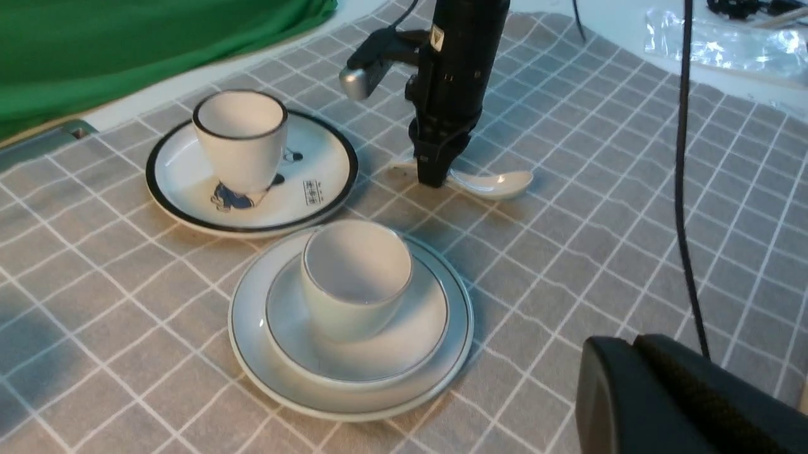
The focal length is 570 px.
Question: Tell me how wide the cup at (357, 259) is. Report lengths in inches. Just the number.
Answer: 2.7

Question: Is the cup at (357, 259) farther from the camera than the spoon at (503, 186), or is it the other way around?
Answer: spoon

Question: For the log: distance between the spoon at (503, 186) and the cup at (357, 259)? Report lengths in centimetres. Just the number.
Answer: 22.4

